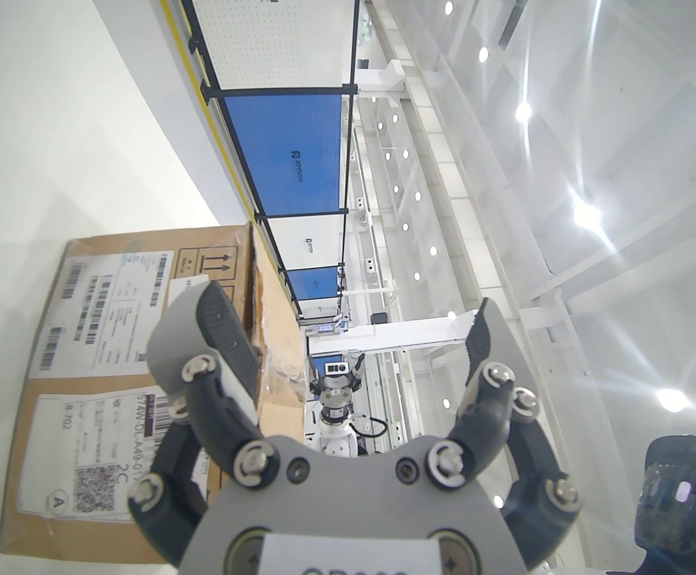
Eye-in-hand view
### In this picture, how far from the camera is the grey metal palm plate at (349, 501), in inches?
2.1 in

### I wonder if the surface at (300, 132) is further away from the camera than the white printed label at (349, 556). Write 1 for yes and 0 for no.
1

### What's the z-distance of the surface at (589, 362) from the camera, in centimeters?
400.4 cm

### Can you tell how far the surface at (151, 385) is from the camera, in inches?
6.9 in

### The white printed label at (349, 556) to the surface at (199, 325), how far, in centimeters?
7.3 cm

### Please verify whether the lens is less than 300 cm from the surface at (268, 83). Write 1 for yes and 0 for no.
1

